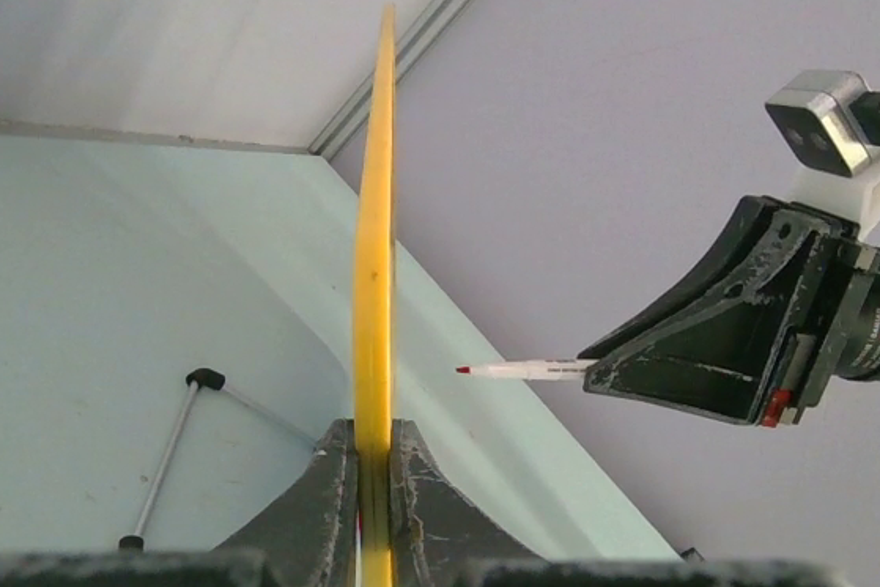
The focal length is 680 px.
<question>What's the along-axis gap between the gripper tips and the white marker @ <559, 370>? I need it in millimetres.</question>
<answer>128 mm.</answer>
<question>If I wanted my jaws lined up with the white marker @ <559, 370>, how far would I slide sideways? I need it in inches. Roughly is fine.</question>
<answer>Right by 3 in.</answer>
